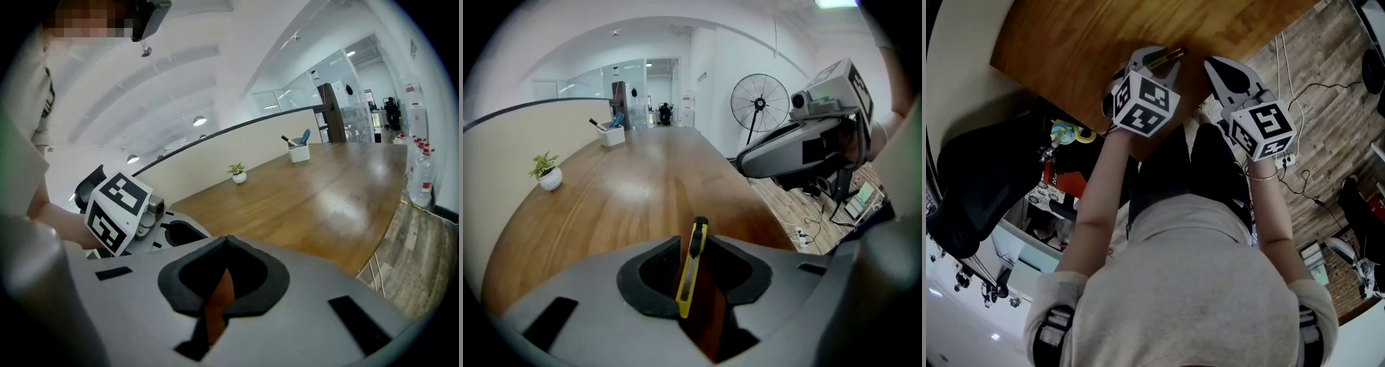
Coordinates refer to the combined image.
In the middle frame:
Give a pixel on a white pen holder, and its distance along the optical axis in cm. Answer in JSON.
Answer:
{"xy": [612, 132], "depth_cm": 33.7}

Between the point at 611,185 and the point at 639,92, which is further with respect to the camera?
the point at 639,92

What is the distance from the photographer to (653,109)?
13.476 feet

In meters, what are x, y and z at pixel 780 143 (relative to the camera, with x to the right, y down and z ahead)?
(0.069, -0.031, 0.069)

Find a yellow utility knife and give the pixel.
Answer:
(691, 269)

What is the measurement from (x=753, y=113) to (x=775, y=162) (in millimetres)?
1679

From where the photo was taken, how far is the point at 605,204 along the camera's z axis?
0.138 m

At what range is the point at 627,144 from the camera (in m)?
0.364

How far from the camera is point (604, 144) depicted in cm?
35.5

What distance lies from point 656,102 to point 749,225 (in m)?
5.436

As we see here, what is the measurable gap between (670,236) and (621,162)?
23.6 cm

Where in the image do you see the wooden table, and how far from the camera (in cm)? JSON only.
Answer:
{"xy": [643, 186], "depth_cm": 17.6}

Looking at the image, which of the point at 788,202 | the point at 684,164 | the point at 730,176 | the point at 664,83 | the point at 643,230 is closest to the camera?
the point at 643,230

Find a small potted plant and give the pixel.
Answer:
(550, 172)

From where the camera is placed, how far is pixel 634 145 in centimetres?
35.3

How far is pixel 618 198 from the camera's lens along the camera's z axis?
0.488ft

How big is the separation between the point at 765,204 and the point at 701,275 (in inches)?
5.40

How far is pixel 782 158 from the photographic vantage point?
0.236 ft

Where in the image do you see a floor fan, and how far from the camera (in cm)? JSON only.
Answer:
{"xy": [759, 104], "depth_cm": 109.0}

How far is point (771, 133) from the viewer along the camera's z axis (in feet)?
0.354

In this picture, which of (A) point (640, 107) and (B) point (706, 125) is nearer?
(B) point (706, 125)

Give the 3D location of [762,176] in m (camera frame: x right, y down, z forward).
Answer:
(0.064, -0.005, 0.089)
